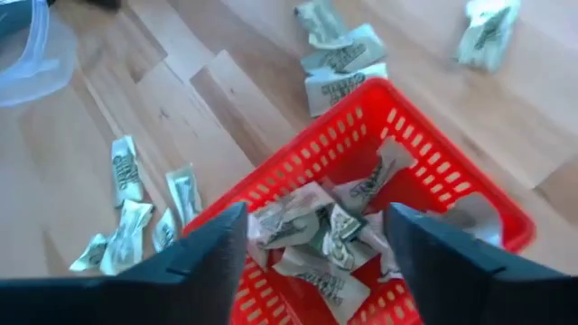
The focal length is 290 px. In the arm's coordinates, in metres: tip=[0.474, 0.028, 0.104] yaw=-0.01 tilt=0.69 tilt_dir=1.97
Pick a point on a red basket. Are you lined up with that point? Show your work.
Red basket: at (330, 152)
Spot straight below the gripper: (351, 226)
Offset right in the picture ≈ -0.011 m
Offset up in the picture ≈ 0.050 m
Picture right, in the arm's axes = (cos(yaw), sin(yaw)) = (cos(-0.01), sin(-0.01)) = (1.000, -0.010)
Picture up, in the arm's axes = (-sin(yaw), cos(yaw)) = (0.010, 1.000)
Move = offset right * picture right + offset up * picture up = -0.011 * (1.000, -0.010) + 0.050 * (0.010, 1.000) = (-0.010, 0.050) m
New position = tip + move = (0.474, 0.028) + (-0.010, 0.050) = (0.464, 0.078) m
Distance to move = sqrt((-0.010)^2 + 0.050^2) = 0.051 m
Lined up (within 0.02 m)? 0.051 >= 0.02, so no
